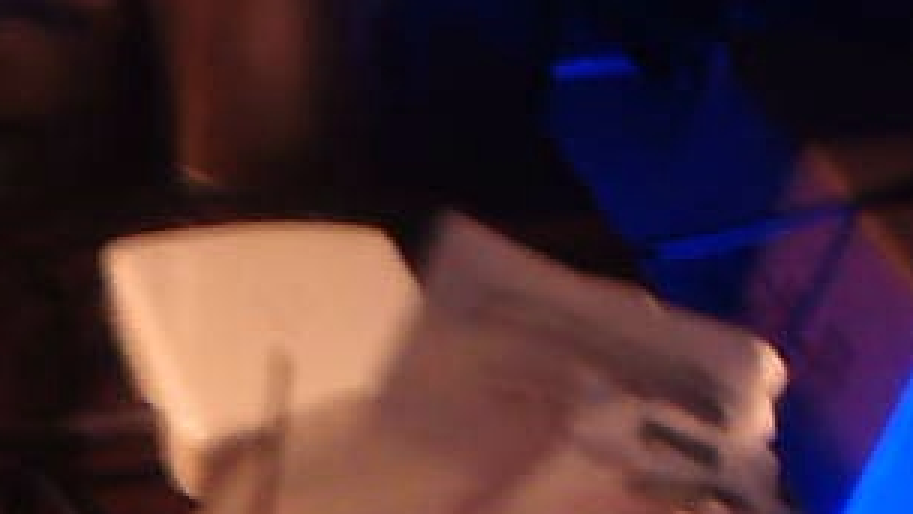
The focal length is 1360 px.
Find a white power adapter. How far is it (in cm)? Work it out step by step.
Position in the image: (223, 299)
Endpoints: (134, 377), (406, 271)
Span in pixels = √((406 − 134)² + (377 − 271)²) = 292 px
Physical span ≈ 7.8 cm
Distance = focal length × physical span / span in pixels = 1360 × 7.8 / 292 = 36.3 cm
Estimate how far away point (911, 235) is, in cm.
45.6
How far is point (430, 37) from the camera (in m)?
0.52
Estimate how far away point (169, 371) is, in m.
0.33
